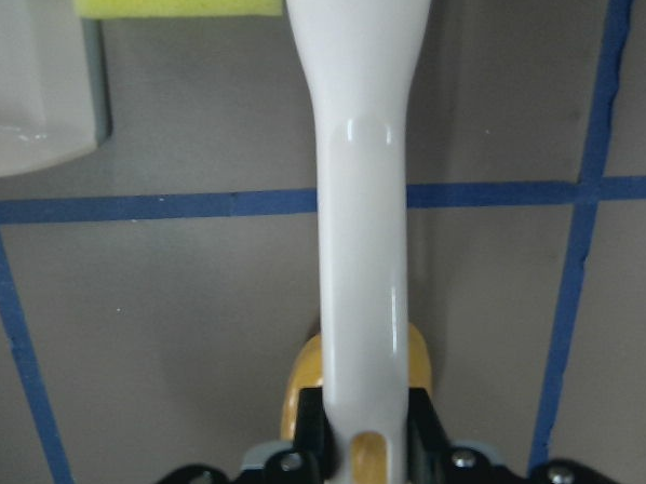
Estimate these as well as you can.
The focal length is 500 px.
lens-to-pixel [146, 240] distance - 7.9 in.
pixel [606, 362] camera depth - 9.2 in.
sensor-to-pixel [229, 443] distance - 9.6 in.
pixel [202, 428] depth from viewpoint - 9.4 in.
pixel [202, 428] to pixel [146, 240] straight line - 3.9 in.
